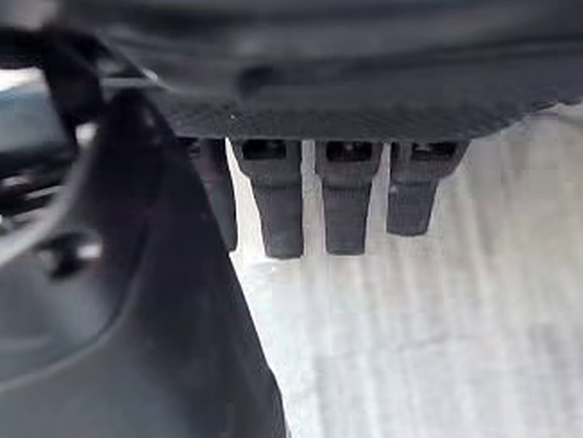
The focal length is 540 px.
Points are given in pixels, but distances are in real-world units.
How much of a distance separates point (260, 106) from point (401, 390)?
0.555 meters

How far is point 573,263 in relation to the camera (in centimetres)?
57.9

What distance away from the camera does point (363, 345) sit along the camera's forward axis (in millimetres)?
589

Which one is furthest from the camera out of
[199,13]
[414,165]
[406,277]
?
[406,277]

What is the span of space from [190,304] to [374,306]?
0.551 metres

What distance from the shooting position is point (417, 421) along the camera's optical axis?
568mm

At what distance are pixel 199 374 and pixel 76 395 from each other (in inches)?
0.56

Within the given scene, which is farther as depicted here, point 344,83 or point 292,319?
point 292,319

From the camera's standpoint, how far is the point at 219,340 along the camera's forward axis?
0.220 ft

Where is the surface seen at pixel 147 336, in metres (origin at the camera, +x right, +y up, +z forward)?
(-0.014, -0.012, 0.056)

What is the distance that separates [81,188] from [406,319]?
1.868ft

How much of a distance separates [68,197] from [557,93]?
58 millimetres

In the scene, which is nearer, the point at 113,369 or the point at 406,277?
the point at 113,369

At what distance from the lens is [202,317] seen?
0.211ft

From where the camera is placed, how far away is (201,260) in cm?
6.5

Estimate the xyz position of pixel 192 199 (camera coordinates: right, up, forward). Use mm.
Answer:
(-12, 2, 66)

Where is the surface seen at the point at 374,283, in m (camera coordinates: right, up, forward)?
(0.093, -0.072, 0.600)

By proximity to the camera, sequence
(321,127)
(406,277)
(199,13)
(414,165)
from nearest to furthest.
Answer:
(199,13) < (321,127) < (414,165) < (406,277)

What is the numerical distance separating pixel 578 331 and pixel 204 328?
602 millimetres

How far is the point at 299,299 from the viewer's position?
1.983 ft

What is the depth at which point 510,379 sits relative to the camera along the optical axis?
0.566 m

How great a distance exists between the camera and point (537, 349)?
1.862ft

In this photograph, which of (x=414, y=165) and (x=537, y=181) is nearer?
(x=414, y=165)
